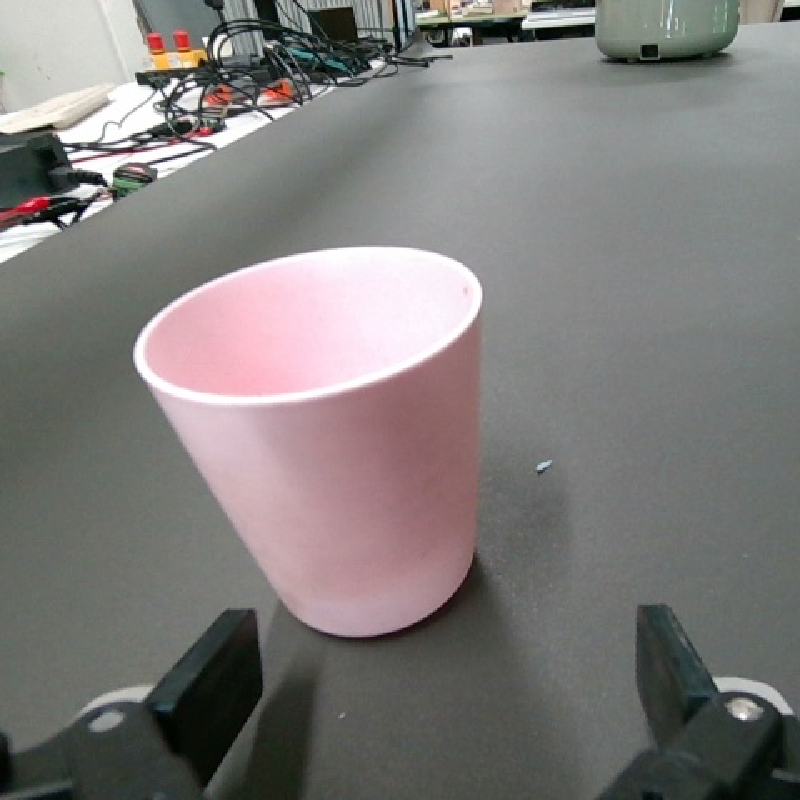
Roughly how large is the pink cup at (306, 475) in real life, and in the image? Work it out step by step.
Physical span ≈ 9.7 cm
Opposite edges: (305, 622), (309, 253)
Apparent span = √((309 − 305)² + (622 − 253)²) = 369 px
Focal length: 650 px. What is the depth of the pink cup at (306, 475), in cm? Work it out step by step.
Depth = focal length × physical span / apparent span = 650 × 9.7 / 369 = 17.1 cm
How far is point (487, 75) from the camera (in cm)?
113.7
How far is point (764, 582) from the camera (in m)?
0.169
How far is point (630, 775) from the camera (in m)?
0.088
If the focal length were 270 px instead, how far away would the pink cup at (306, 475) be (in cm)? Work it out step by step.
Depth = focal length × physical span / apparent span = 270 × 9.7 / 369 = 7.1 cm
